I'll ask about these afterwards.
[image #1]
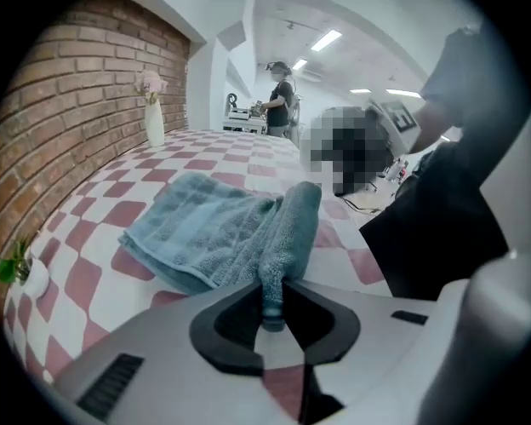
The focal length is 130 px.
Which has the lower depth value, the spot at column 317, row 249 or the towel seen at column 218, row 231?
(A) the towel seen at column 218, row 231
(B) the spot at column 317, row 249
A
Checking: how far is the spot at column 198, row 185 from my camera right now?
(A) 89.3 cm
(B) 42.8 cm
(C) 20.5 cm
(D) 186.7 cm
C
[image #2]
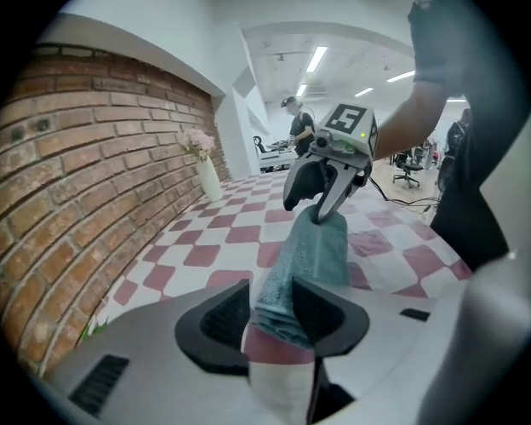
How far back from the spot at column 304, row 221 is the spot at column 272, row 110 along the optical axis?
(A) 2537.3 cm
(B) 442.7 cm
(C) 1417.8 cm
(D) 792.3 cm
B
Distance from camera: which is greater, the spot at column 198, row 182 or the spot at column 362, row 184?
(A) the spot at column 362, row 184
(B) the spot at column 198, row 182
B
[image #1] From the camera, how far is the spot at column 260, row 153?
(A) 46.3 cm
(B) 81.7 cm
A
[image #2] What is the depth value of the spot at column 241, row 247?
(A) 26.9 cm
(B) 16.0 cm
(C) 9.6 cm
A
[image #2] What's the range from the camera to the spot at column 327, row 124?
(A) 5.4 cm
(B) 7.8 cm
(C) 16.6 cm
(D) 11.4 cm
C
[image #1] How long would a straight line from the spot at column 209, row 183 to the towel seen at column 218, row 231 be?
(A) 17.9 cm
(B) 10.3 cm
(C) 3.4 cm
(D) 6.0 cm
B
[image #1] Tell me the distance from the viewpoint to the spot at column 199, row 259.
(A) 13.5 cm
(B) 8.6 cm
A
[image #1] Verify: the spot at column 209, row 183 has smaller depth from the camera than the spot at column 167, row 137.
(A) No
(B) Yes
B
